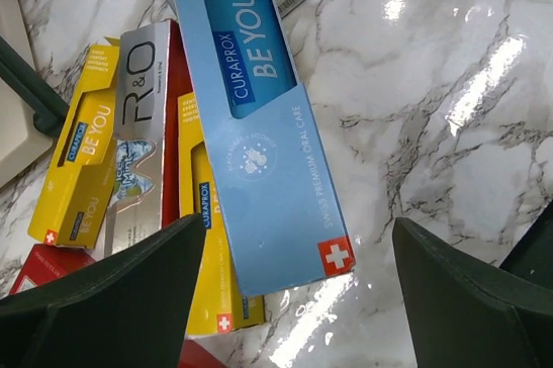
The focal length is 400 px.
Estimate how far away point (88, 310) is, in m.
0.080
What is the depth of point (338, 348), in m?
0.237
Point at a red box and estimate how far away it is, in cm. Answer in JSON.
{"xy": [49, 264], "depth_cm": 27.7}
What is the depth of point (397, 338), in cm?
22.7
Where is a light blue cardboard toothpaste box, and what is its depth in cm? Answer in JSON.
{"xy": [286, 232], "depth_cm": 12.0}
